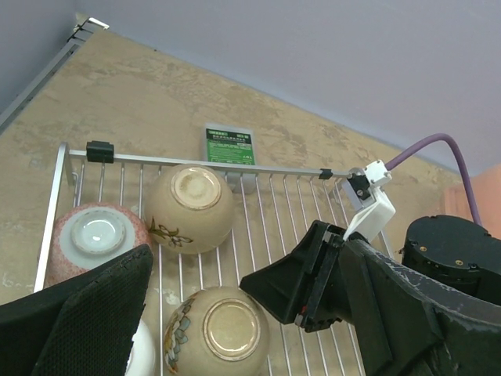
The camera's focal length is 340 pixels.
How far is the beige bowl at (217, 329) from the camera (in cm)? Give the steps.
Real span ≈ 10.3 cm
Edges: (165, 331), (268, 331)
Span in the image = 268 − 165 = 103 px
Depth = focal length × real span ÷ span in the image = 340 × 10.3 ÷ 103 = 34.0 cm
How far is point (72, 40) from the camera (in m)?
0.61
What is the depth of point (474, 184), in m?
0.52
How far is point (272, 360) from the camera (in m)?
0.42
